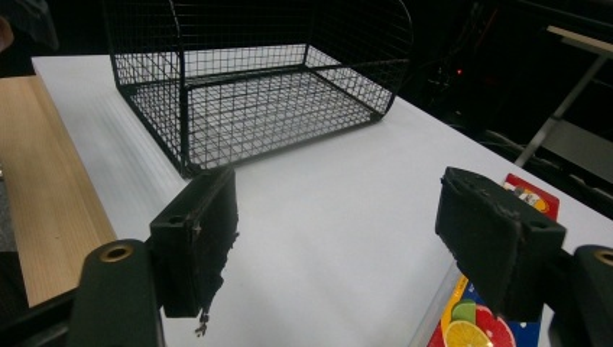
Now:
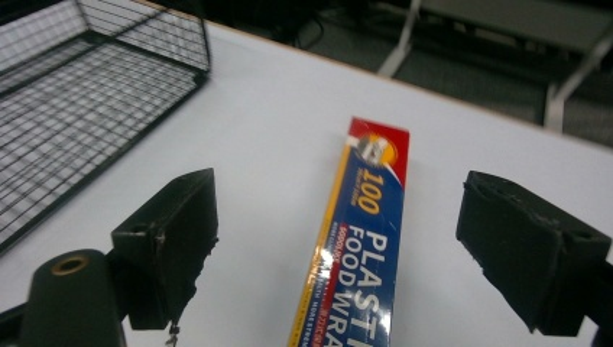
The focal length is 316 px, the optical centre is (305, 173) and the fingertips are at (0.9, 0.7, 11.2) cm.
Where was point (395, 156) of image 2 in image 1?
[547, 209]
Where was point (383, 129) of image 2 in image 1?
[537, 189]
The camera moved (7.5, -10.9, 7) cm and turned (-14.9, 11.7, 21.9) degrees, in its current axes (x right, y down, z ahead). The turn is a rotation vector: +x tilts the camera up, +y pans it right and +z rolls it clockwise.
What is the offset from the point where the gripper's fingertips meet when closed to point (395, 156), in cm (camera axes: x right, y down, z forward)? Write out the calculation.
In image 1: (547, 209)
Lens distortion: small
With the camera's turn undone = (547, 209) rotated by (14.9, -11.7, -21.9) degrees = (447, 55)
Disparity in y = 55 - 156 = -101 px
Pixels from centre = 55 - 173 = -118 px
Depth = (focal length * move down - pixels from centre * move ahead) / disparity = (316 * (-10.9) - (-118) * 7) / (-101) = (-3444.4 - (-826)) / (-101) = -2618.4 / (-101) = 25.9 cm
Right of the camera = (x - centre x) * depth / focal length = (395 - 305) * 25.9 / 316 = 7.4 cm
Down from the camera = (y - centre y) * depth / focal length = (156 - 173) * 25.9 / 316 = -1.4 cm
From the fingertips = (right, down, depth) - fingertips = (7.4, -1.4, 25.9) - (0.9, 0.7, 11.2) = (6.5, -2.1, 14.7) cm
Between the fingers? no
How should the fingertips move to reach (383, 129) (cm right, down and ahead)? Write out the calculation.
In image 1: (537, 189)
Lens distortion: small
With the camera's turn undone = (537, 189) rotated by (14.9, -11.7, -21.9) degrees = (435, 39)
Disparity in y = 39 - 129 = -90 px
Pixels from centre = 39 - 173 = -134 px
Depth = (focal length * move down - pixels from centre * move ahead) / disparity = (316 * (-10.9) - (-134) * 7) / (-90) = (-3444.4 - (-938)) / (-90) = -2506.4 / (-90) = 27.8 cm
Right of the camera = (x - centre x) * depth / focal length = (383 - 305) * 27.8 / 316 = 6.9 cm
Down from the camera = (y - centre y) * depth / focal length = (129 - 173) * 27.8 / 316 = -3.9 cm
From the fingertips = (right, down, depth) - fingertips = (6.9, -3.9, 27.8) - (0.9, 0.7, 11.2) = (6.0, -4.6, 16.6) cm
Between the fingers? no
